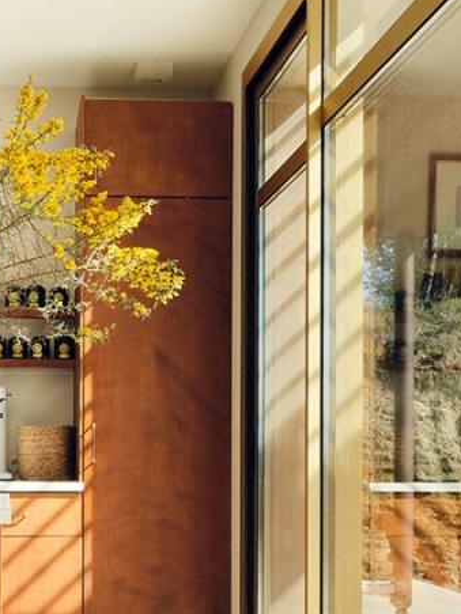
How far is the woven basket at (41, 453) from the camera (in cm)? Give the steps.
Opposite edges: (14, 454), (76, 454)
True size ≈ 28.9 cm
Apparent size = 76 - 14 = 62 px
Focal length ≈ 1260 px
Distance from the camera = focal length * true size / apparent size = 1260 * 28.9 / 62 = 587.3 cm
